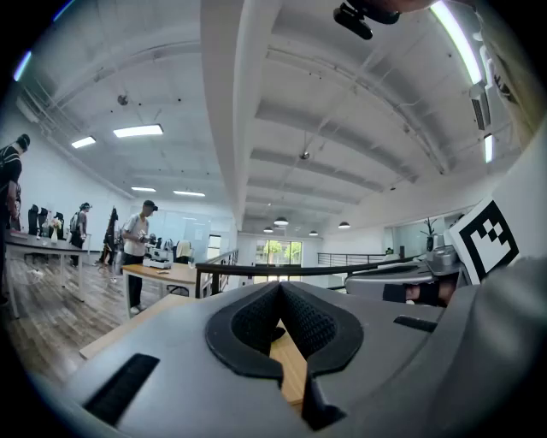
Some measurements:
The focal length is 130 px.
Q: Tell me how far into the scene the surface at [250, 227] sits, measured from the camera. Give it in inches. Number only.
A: 254.2
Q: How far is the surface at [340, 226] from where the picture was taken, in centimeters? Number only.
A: 553.1
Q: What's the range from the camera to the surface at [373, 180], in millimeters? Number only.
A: 4308
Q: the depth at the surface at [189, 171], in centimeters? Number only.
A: 420.5
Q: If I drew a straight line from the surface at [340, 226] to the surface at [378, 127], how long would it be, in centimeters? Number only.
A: 425.3
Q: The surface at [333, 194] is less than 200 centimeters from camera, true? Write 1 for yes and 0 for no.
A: 0
